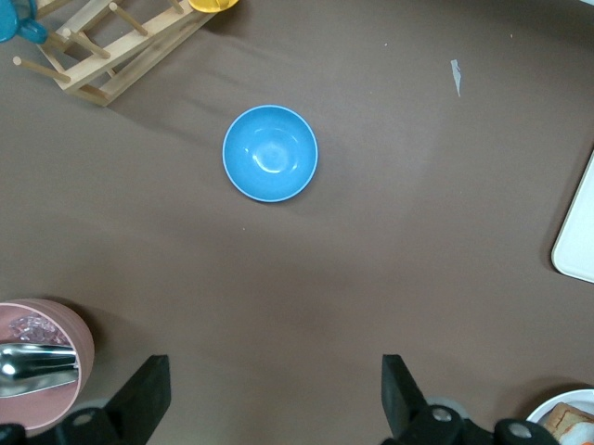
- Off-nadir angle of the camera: 8 deg
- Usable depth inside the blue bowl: 36 mm
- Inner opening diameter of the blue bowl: 124 mm
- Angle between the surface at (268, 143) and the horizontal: 14 deg
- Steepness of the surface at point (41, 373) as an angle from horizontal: 20 deg
